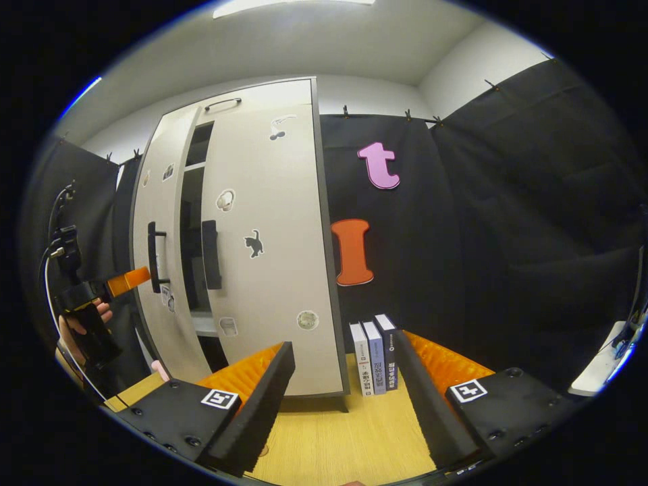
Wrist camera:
Prompt: Distance of the tall off-white cabinet located at <268, 122> from camera < 0.92 m?
Response: Yes.

Prompt: Distance of the spot at pixel <366, 241> from camera < 2 m?
Response: Yes.

Prompt: Distance of the spot at pixel <462, 307> from camera < 0.4 m?
Response: No.

Prompt: Distance of the spot at pixel <235, 207> from camera < 0.3 m?
Response: No.

Prompt: Distance of the spot at pixel <360, 263> from camera < 2 m?
Response: Yes.

